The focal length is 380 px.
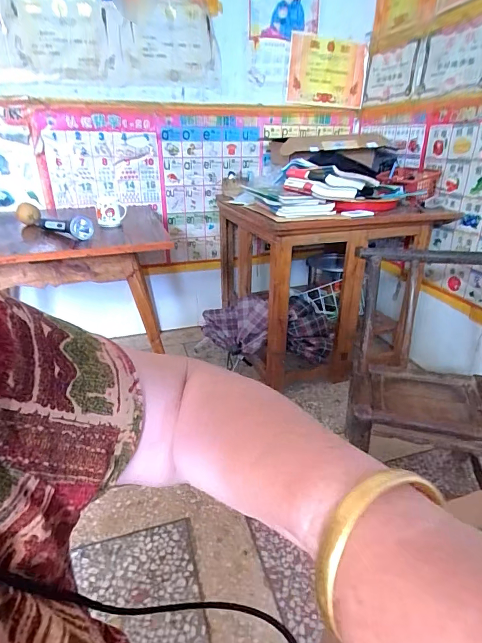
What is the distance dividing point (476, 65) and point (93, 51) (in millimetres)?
1496

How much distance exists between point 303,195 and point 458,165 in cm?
54.0

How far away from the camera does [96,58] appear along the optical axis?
5.406 feet

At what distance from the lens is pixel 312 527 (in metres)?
0.14

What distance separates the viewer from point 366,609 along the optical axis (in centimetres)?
10.7

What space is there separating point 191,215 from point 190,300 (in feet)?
1.57

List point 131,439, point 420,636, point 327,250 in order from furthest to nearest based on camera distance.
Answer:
point 327,250 → point 131,439 → point 420,636

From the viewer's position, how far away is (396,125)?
1.47 m

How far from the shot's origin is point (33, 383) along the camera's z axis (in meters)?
0.21

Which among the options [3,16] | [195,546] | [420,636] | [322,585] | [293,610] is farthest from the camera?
[3,16]

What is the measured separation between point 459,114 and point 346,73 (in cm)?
58.7

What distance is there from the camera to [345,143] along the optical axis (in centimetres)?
142.1

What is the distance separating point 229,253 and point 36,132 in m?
0.97

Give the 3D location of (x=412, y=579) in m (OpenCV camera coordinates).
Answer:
(0.047, 0.071, 0.104)

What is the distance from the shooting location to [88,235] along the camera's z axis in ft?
3.66

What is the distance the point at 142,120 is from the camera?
1623 mm

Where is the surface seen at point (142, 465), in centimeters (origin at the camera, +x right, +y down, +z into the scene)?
(-7.4, 10.8, 28.2)

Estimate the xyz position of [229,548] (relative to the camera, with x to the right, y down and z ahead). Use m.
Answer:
(-0.028, 0.569, 0.941)

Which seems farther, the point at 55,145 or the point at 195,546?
the point at 55,145

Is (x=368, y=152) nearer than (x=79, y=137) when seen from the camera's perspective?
Yes

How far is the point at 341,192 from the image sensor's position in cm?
125.2

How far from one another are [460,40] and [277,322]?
3.519ft

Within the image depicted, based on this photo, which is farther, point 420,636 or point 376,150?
point 376,150
